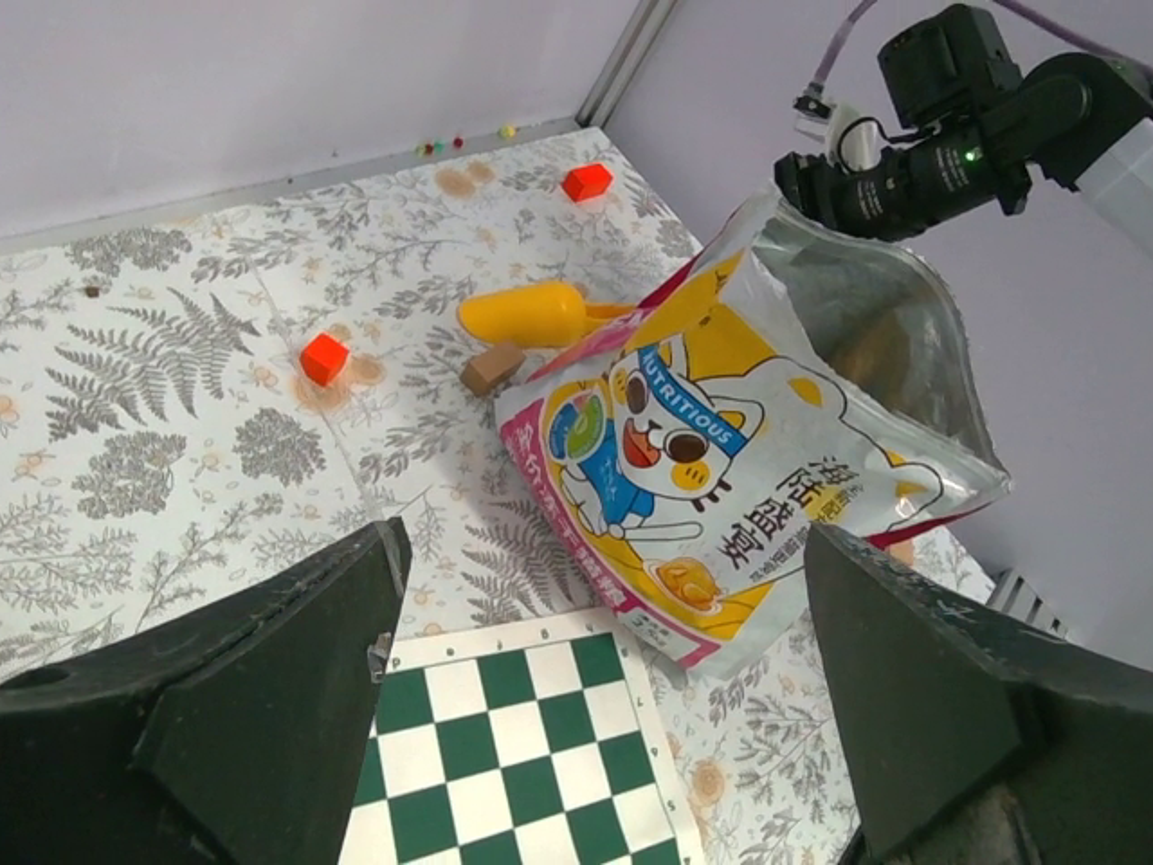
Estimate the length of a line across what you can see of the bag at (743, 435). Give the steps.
Real span ≈ 30.2 cm
Edges: (569, 551), (949, 298)
Span in the image = √((949 - 569)² + (551 - 298)²) = 457 px
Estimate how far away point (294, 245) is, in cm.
63.8
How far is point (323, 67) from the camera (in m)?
0.615
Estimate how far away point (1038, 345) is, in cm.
76.8
